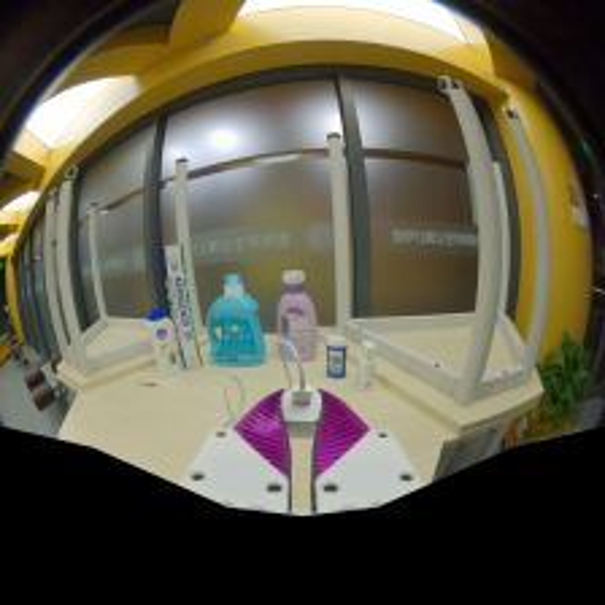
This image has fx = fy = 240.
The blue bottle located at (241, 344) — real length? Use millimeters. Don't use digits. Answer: two hundred eighty millimetres
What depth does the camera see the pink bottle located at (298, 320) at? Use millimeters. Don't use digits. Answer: six hundred eighty-nine millimetres
